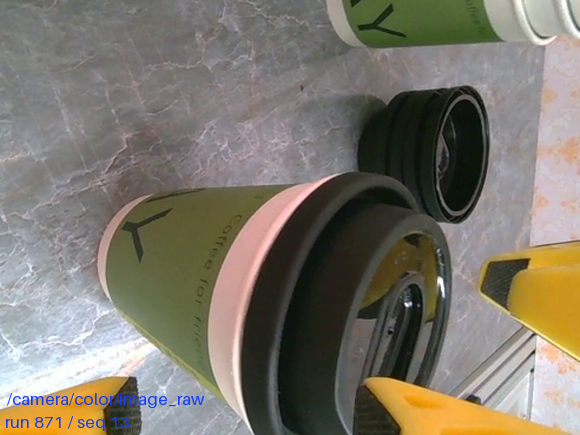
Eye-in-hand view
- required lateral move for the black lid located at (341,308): right
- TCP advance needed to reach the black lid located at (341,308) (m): 0.021
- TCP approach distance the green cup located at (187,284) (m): 0.046
